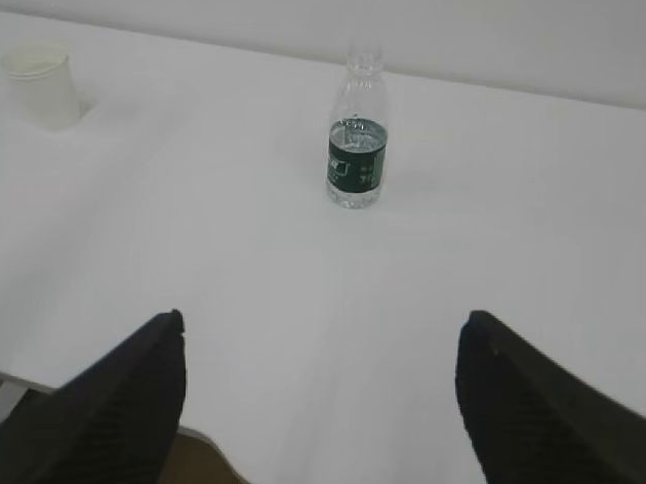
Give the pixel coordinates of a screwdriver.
This photo doesn't show any screwdriver.
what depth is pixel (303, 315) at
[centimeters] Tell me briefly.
Pixel (303, 315) sits 44.7 cm from the camera.
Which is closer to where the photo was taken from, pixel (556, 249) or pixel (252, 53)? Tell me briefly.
Of pixel (252, 53) and pixel (556, 249), the one nearer the lens is pixel (556, 249).
